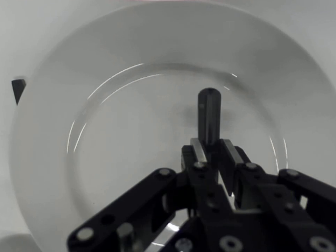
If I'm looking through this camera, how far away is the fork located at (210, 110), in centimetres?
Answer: About 16.4 centimetres.
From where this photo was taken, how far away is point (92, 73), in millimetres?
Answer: 187 millimetres.
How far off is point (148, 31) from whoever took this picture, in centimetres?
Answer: It's 17.7 centimetres away.
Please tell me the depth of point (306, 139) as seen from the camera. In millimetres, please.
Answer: Maybe 189 millimetres.
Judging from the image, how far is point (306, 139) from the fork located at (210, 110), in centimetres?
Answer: I get 8.5 centimetres.
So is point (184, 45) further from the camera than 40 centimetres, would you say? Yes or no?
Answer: No
